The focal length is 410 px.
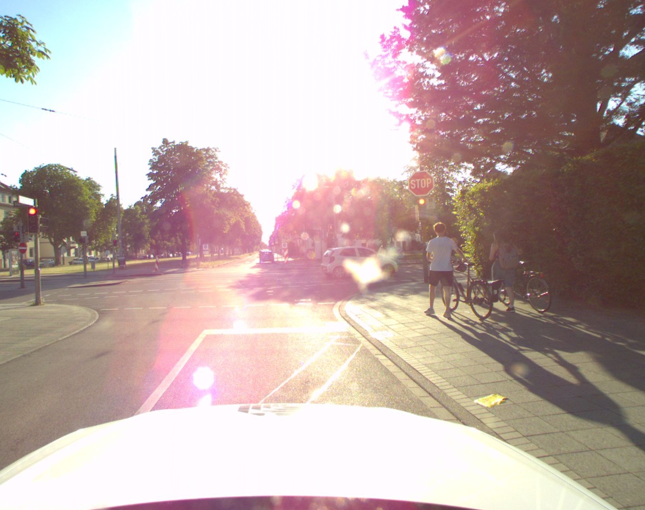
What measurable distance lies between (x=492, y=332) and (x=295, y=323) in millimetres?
3699

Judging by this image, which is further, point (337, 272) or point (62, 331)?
point (337, 272)

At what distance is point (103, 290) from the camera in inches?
640

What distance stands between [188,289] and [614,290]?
12954mm

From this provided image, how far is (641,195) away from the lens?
7.21 m

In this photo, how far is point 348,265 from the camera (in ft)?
63.5

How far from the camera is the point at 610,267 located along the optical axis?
795 centimetres

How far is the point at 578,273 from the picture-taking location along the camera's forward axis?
29.4 ft

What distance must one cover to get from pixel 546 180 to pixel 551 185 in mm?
219

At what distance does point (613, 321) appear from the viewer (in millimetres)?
7265

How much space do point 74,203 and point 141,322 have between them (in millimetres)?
59824

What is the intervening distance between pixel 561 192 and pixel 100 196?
245 feet

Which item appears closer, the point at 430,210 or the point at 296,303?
the point at 296,303

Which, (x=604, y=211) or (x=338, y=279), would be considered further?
(x=338, y=279)

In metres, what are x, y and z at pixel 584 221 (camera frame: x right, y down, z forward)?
(4.75, -0.62, 8.34)

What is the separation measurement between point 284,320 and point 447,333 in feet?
11.2

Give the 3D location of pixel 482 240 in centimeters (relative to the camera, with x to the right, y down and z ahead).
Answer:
(439, -41, 1230)

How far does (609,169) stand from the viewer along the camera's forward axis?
7.67 metres

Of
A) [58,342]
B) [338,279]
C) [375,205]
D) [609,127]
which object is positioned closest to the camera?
[58,342]

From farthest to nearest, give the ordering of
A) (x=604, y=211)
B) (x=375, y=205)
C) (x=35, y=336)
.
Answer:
1. (x=375, y=205)
2. (x=604, y=211)
3. (x=35, y=336)

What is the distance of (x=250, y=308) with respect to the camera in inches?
416

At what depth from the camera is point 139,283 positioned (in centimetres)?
1855

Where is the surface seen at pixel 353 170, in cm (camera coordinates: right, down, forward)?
(260, -805, 3995)
